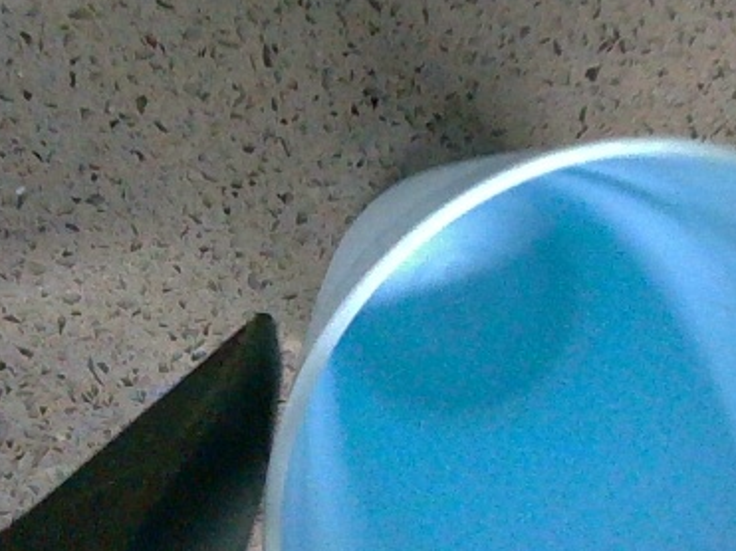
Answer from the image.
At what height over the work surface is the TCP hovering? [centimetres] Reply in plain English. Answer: The tips are 6.3 centimeters up.
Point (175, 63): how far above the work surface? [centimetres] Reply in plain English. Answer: It's 0.0 centimeters up.
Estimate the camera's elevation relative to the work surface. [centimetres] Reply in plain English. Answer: The camera is at 16.0 centimeters.
